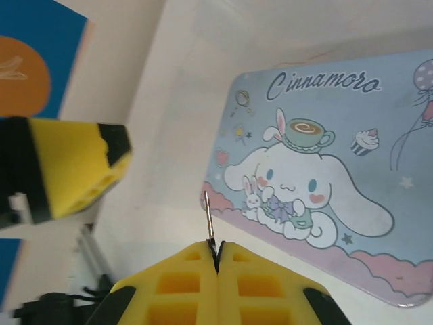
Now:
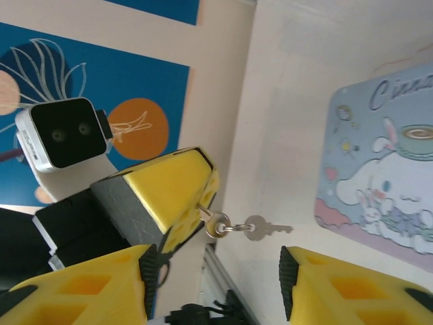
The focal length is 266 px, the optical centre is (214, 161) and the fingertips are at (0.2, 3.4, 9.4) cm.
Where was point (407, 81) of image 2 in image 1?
[301, 77]
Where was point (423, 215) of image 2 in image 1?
[296, 204]
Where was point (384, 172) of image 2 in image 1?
[270, 161]
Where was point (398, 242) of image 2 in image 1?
[271, 228]
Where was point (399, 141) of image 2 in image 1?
[286, 132]
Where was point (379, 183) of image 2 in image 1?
[264, 171]
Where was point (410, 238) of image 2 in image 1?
[282, 225]
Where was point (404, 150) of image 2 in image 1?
[290, 142]
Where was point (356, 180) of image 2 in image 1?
[243, 166]
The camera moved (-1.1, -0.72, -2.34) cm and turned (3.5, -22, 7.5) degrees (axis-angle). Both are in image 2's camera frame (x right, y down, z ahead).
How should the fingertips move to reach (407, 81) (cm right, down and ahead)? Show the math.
Match in image 1: (301, 77)
Lens distortion: small
With the camera's turn undone = (301, 77) rotated by (-3.5, 22, -7.5) degrees = (419, 58)
Parallax in y = 58 - 81 = -23 px
Pixels from centre = 58 - 161 = -103 px
Depth = (focal length * move down - pixels from centre * move ahead) / parallax = (266 * (-0.72) - (-103) * (-2.34)) / (-23) = (-191.52 - 241.02) / (-23) = -432.54 / (-23) = 18.8 cm
Right of the camera ~ 13.9 cm
Down from the camera ~ -5.7 cm
From the fingertips = (right, down, depth) - fingertips = (13.9, -5.7, 18.8) - (0.2, 3.4, 9.4) = (13.7, -9.1, 9.4) cm
Would closing now pinch that exact spot? no
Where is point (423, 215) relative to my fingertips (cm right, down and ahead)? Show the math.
Match in image 1: (296, 204)
Lens distortion: small, but there's too little parallax to triangulate reliably
Depth ~ 16.1 cm
Right of the camera ~ 12.9 cm
Down from the camera ~ 3.3 cm
From the fingertips = (right, down, depth) - fingertips = (12.9, 3.3, 16.1) - (0.2, 3.4, 9.4) = (12.7, -0.1, 6.7) cm
Would closing now pinch that exact spot? no
